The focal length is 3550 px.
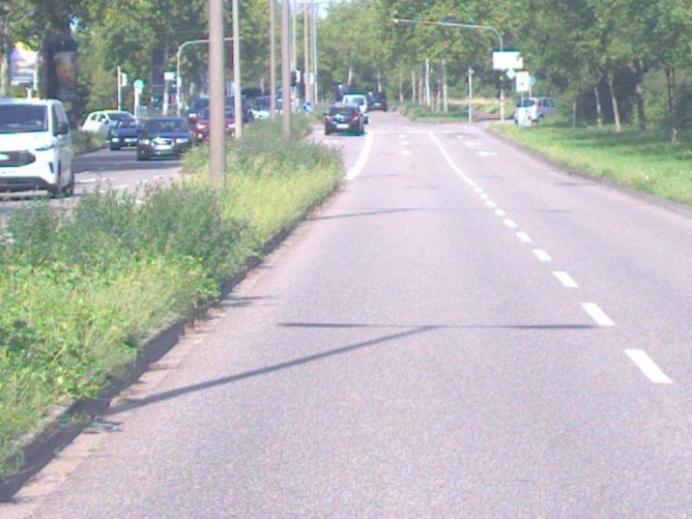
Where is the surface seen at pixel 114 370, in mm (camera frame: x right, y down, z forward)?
(-1113, 530, 17207)

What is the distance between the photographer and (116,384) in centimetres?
1717

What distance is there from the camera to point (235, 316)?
1050 inches

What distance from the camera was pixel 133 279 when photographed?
1014 inches

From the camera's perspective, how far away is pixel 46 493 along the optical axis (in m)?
14.3

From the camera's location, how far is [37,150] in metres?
68.0

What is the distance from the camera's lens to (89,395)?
1698 centimetres

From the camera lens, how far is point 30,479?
544 inches

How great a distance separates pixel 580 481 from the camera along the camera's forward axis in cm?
1590

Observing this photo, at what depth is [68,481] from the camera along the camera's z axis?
15.3 m

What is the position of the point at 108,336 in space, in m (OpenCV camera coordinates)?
(-1.30, 0.42, 19.58)
